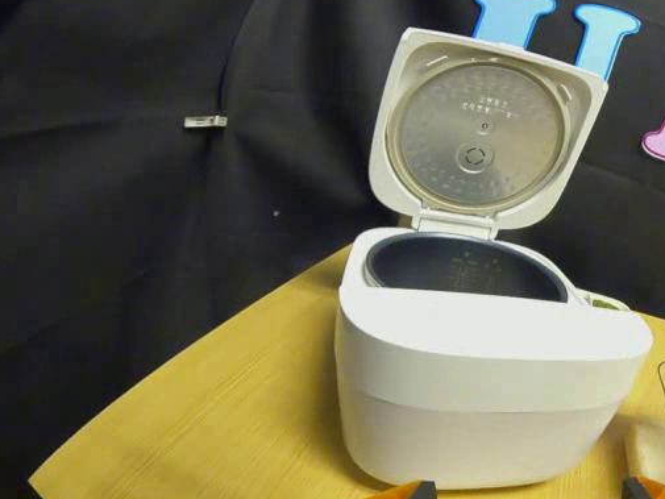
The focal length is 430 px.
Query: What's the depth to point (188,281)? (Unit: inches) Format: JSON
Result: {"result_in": 37.0}
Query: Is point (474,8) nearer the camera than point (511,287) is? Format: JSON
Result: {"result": false}
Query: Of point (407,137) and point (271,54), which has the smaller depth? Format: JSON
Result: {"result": "point (407,137)"}
